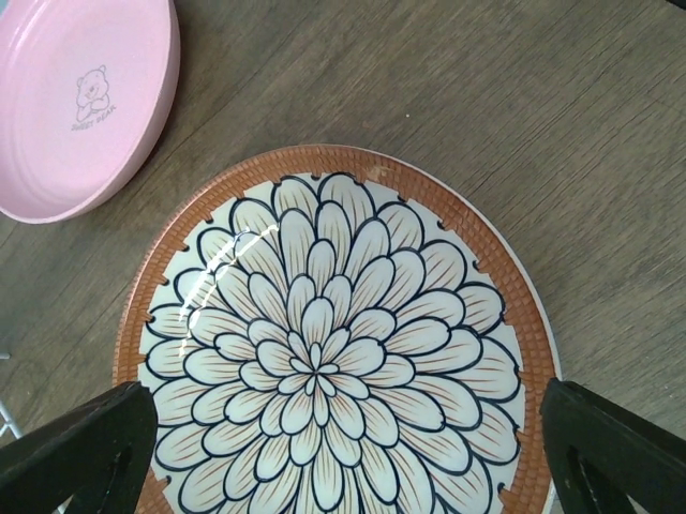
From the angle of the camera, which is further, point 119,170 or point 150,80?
point 150,80

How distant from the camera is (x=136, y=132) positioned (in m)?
0.28

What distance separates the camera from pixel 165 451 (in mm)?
209

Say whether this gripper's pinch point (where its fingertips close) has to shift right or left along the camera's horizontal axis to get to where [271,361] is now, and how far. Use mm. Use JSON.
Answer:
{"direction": "left", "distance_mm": 36}

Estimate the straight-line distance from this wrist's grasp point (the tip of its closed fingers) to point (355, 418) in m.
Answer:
0.10

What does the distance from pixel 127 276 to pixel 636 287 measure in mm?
276

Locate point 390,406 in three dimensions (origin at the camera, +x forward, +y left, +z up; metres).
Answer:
(0.184, -0.022, -0.066)

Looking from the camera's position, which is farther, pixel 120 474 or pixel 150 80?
pixel 150 80

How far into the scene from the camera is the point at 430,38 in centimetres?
20.8

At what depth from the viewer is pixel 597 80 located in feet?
0.58

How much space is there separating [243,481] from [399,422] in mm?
86

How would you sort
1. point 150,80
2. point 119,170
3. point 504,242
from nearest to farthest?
point 504,242 → point 119,170 → point 150,80

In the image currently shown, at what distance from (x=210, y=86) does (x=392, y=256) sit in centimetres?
16.7

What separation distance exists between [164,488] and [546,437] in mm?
185

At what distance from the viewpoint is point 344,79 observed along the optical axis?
22.4 cm

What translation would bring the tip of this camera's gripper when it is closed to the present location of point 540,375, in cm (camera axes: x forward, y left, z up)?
(4.5, -6.6, -0.6)

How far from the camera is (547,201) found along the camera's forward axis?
17.8 cm

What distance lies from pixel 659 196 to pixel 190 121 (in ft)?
0.82

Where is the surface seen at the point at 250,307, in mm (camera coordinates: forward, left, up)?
(218, 47, -27)

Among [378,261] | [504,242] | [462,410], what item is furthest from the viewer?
[378,261]

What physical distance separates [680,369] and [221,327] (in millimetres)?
201

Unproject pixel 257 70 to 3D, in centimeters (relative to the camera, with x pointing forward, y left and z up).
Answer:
(24.8, 5.0, 11.2)

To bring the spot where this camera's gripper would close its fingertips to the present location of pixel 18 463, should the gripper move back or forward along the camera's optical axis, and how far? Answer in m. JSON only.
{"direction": "back", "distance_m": 0.036}

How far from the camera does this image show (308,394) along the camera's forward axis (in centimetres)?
20.1

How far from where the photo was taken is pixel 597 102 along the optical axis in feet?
0.57

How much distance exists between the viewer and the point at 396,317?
0.615 ft
